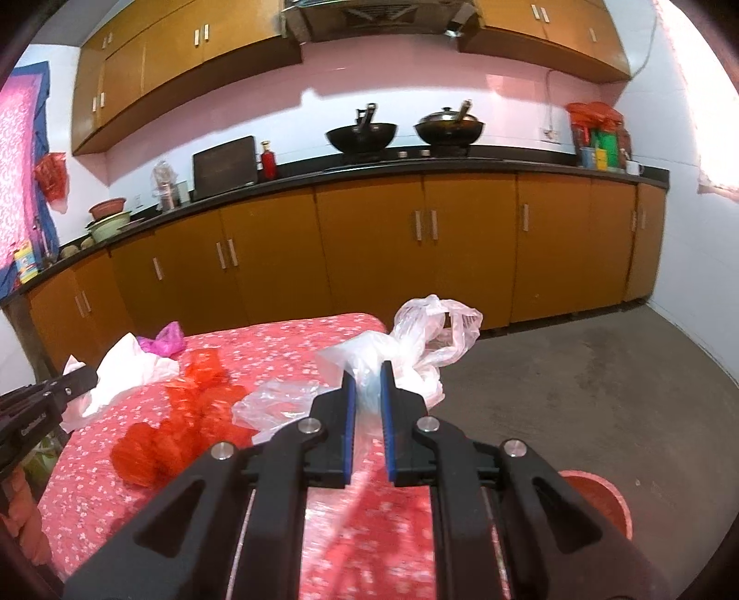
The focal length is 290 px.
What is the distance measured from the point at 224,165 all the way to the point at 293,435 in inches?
66.94

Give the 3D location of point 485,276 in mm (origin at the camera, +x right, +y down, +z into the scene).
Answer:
(475, -100, 1085)

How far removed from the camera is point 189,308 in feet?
3.705

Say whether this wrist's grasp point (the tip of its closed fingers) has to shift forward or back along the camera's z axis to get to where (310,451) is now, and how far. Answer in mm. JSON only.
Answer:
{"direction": "back", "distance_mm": 60}

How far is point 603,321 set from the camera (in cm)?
114.1

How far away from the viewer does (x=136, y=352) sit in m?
0.162

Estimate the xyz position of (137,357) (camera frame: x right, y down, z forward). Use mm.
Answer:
(-172, 42, 157)

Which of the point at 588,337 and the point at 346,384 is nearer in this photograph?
the point at 346,384

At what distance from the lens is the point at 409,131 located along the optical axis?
1327mm

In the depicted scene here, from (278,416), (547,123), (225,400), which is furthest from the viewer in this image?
(547,123)

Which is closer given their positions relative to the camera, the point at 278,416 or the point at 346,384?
the point at 346,384

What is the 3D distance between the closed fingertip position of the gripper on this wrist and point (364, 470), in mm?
168

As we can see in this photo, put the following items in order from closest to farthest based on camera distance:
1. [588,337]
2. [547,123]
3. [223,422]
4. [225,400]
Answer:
[223,422]
[225,400]
[588,337]
[547,123]

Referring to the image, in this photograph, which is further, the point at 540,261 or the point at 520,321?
the point at 520,321

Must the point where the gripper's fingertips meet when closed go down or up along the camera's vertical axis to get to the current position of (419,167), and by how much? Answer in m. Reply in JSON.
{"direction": "up", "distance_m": 0.503}

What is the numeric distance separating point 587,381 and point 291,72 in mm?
2086

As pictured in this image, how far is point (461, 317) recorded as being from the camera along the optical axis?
0.153m

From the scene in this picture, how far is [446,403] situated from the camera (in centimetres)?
93.6

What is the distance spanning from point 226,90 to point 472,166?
145.9 cm

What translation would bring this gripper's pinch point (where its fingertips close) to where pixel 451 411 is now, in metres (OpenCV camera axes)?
(0.285, 0.345, 0.772)

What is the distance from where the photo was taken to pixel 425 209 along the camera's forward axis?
38.27 inches

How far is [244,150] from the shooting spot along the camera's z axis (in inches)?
52.10

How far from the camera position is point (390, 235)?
101.3 cm

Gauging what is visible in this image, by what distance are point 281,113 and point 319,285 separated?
3.399 ft

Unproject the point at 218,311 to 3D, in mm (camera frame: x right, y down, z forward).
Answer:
(-664, 47, 1136)

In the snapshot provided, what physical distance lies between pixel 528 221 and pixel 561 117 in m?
1.074

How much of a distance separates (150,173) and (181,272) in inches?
40.33
